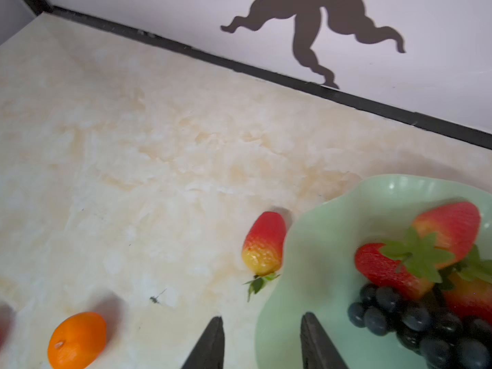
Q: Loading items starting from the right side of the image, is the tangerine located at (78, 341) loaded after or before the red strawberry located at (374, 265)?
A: After
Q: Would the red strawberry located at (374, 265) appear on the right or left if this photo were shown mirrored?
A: Left
